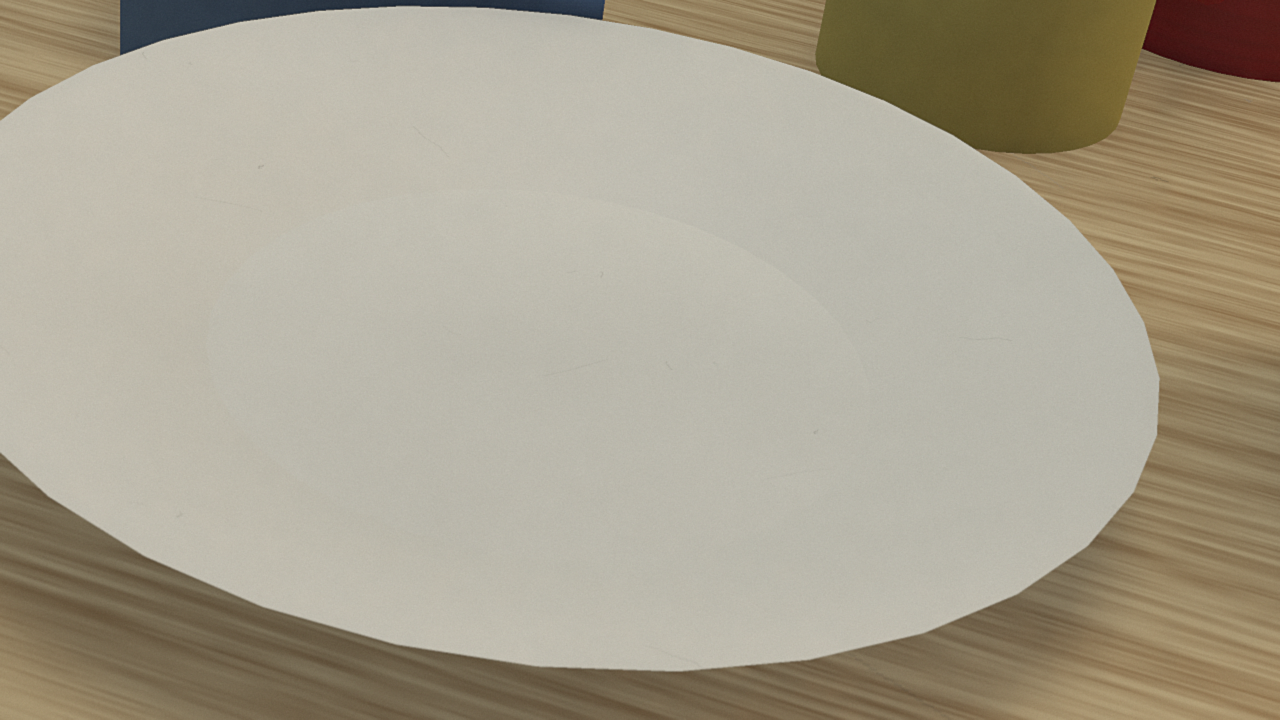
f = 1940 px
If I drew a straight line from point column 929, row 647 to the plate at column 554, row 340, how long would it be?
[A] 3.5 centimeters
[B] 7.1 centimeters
[B] 7.1 centimeters
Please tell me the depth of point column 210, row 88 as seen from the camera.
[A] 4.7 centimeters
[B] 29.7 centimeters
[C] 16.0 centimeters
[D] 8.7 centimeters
[B] 29.7 centimeters
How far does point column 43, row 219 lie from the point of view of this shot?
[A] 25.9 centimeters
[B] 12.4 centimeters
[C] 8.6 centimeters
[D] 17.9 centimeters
[A] 25.9 centimeters
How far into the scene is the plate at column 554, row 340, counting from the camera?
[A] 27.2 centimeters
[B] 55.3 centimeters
[A] 27.2 centimeters
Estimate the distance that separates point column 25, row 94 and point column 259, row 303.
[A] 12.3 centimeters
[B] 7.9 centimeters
[B] 7.9 centimeters
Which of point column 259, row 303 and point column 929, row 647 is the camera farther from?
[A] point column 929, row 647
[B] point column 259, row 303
[B] point column 259, row 303
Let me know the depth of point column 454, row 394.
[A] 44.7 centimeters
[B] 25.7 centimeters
[B] 25.7 centimeters
